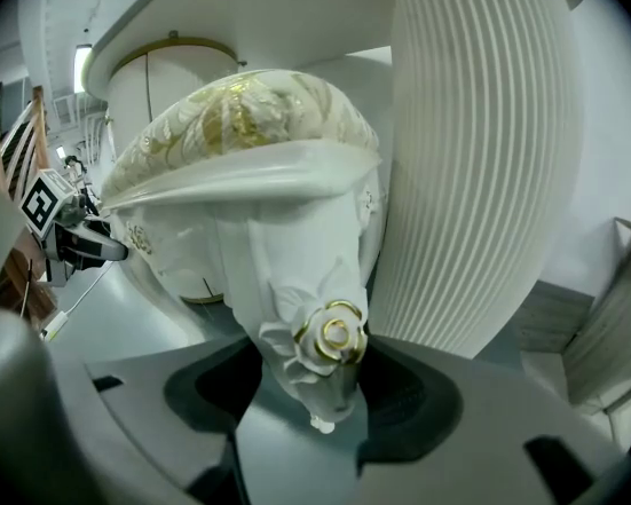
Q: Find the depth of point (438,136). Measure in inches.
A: 5.8
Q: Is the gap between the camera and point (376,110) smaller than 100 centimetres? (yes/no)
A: Yes
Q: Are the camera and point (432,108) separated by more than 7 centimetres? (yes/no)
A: Yes
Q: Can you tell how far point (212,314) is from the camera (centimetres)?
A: 48.9
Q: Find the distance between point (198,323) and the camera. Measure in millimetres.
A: 453
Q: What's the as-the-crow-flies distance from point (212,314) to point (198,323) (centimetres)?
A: 5.2
